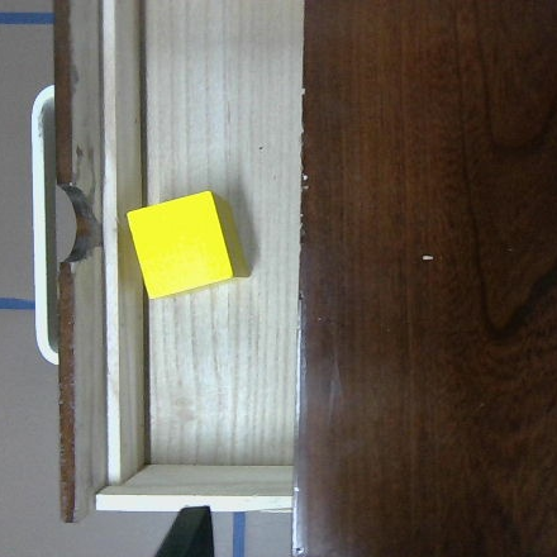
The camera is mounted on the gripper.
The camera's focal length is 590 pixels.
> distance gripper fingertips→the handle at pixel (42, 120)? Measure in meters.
0.311
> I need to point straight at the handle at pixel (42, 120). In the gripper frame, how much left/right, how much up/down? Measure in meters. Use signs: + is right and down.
(-0.190, -0.144)
